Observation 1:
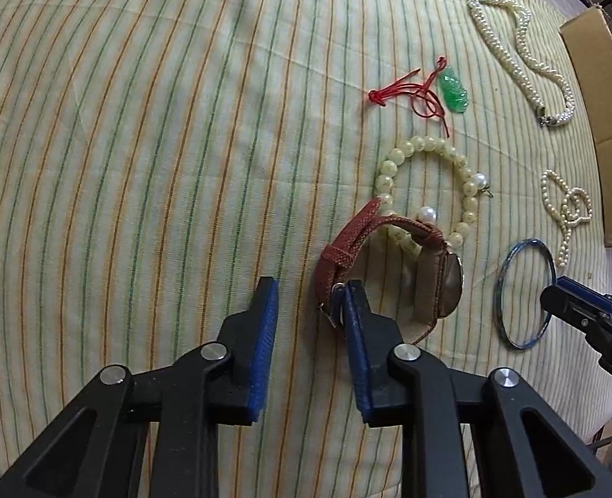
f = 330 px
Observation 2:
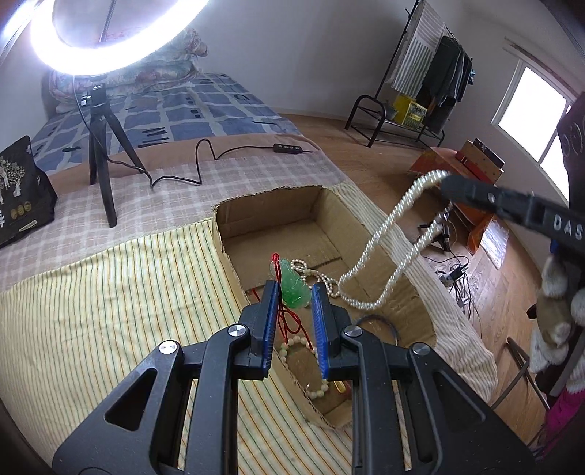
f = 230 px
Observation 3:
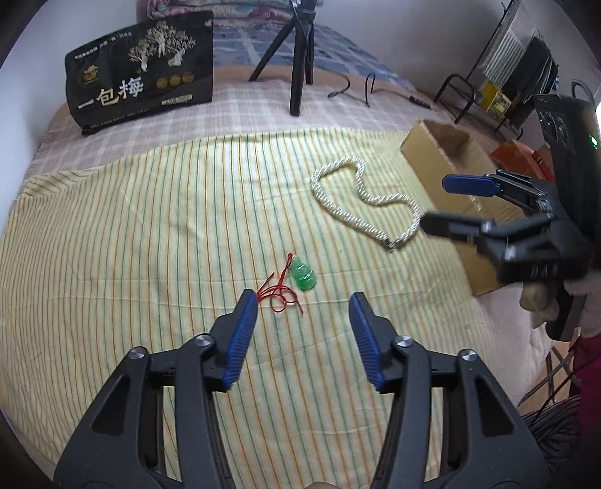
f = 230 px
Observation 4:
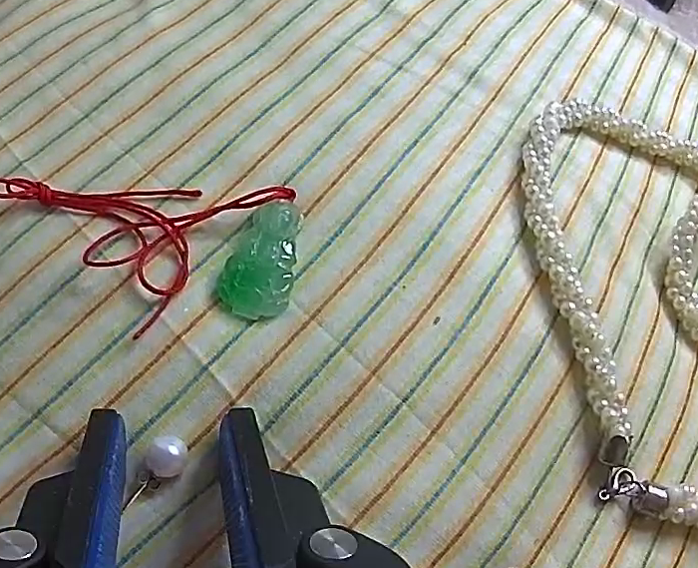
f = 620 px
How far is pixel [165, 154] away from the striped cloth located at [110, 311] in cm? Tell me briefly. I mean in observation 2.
~32.8 cm

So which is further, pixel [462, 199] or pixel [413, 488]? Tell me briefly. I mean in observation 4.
The more distant is pixel [462, 199].

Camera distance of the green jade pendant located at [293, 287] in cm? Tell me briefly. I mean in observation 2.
Somewhere near 12.4 cm.

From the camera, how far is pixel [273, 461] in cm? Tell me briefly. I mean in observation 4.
Maybe 12.1 cm.

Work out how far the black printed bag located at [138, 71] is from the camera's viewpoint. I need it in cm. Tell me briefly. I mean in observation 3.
19.7 cm from the camera.

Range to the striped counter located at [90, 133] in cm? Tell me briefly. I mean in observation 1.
Looks like 10.2 cm.

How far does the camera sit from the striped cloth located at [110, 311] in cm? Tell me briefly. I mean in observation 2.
Close to 17.6 cm.

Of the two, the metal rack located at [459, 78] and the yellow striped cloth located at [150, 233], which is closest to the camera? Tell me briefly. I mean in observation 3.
The yellow striped cloth is the nearer one.

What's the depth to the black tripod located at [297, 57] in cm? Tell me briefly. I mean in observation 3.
Roughly 26.9 cm.

